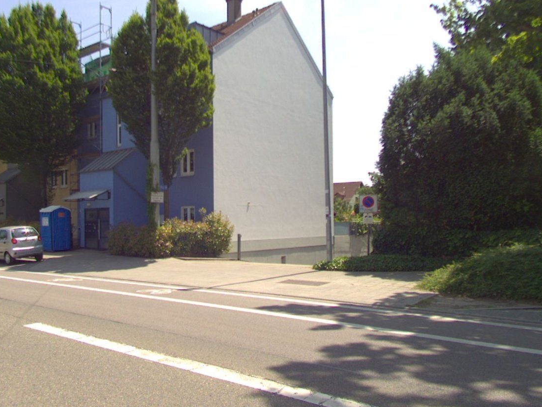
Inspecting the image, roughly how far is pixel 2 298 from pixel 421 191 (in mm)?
11772

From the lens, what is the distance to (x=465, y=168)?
14858 millimetres

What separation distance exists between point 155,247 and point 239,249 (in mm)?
5851

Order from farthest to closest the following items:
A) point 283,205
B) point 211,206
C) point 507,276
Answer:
point 283,205, point 211,206, point 507,276

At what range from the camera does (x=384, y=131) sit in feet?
51.5

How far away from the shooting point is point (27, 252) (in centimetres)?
1897

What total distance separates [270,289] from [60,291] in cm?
487

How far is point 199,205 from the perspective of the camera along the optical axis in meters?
23.2

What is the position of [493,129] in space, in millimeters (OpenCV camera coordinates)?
(5936, -1921, 14246)

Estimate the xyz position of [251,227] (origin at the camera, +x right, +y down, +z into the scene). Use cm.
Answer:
(-106, 117, 2514)

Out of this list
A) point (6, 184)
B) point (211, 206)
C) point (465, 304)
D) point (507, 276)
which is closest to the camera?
point (465, 304)

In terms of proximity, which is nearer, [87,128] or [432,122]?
[432,122]

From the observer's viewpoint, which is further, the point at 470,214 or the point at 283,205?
the point at 283,205

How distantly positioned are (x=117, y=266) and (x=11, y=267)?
4.81 meters

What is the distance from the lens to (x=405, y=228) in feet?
52.7

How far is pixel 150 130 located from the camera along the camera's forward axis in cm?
2217

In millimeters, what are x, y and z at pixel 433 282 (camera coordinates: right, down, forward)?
(3529, 1696, 11385)

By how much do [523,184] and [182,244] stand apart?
1226 cm

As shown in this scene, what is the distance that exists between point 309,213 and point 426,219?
1427 centimetres

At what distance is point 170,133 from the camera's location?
20.6 m

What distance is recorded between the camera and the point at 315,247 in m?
30.3

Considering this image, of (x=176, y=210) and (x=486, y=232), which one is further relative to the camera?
(x=176, y=210)

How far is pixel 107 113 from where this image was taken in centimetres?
2582
